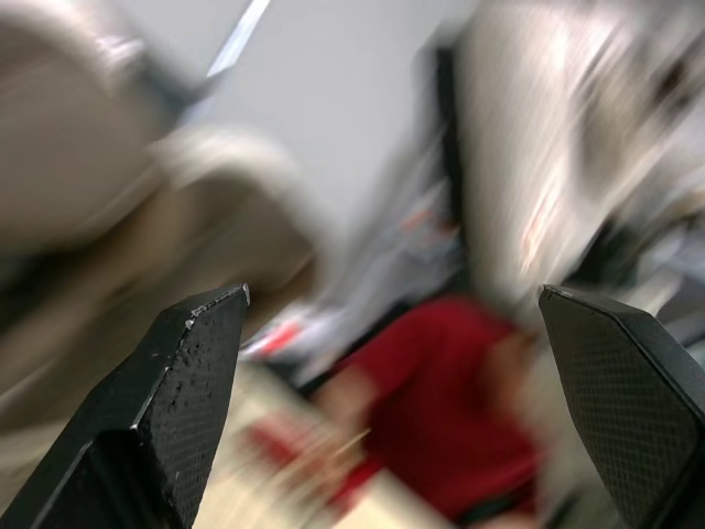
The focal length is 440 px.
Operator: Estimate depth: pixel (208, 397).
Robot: 79 millimeters
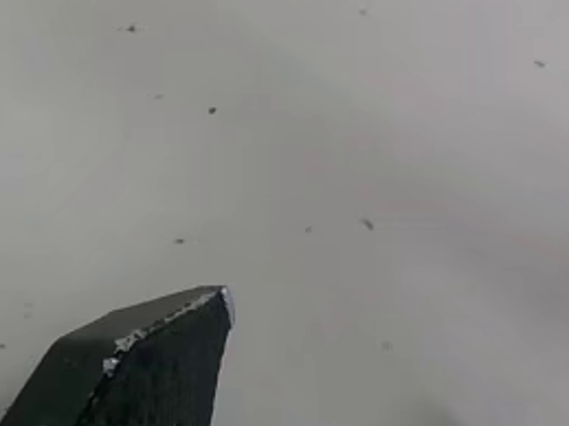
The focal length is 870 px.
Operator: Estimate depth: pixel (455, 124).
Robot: 139 millimeters
